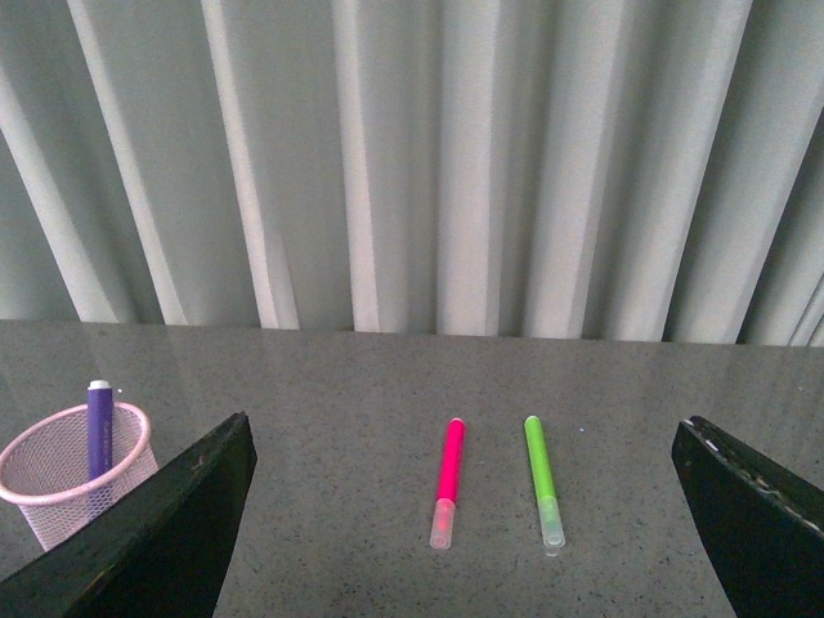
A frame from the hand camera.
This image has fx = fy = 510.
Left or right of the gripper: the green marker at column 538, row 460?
right

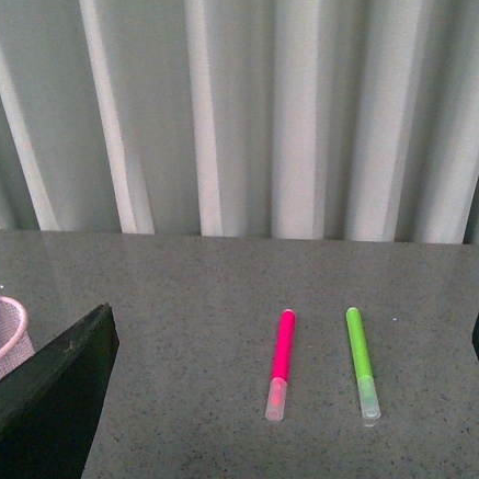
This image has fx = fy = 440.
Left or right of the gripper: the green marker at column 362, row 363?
right

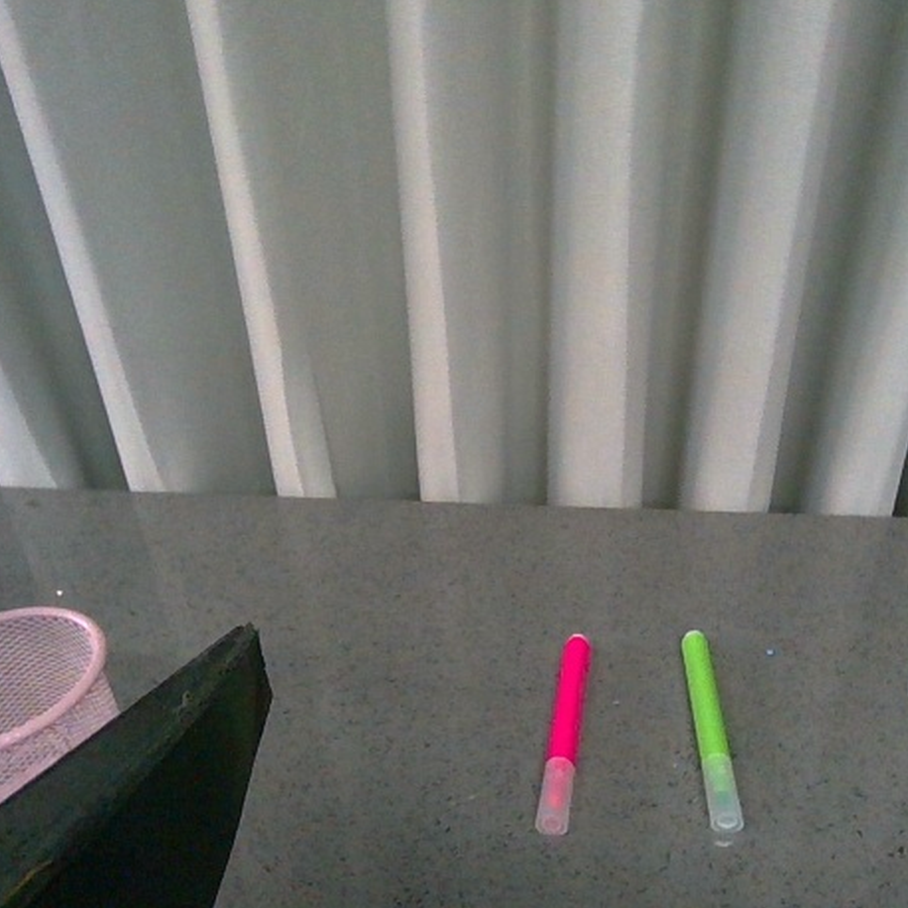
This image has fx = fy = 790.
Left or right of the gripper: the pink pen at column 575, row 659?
right

